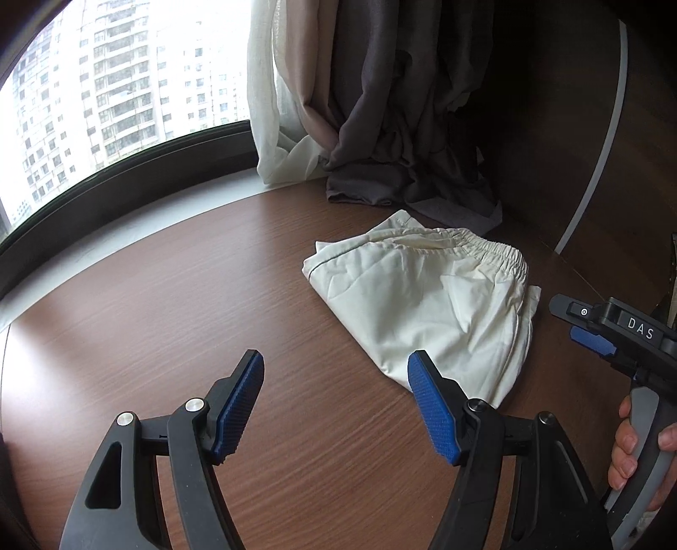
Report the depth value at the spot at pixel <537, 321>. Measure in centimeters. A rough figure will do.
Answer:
27 cm.
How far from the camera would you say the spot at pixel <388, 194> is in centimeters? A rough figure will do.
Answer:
38 cm.
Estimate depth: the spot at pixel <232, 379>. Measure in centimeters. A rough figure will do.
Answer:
9 cm.
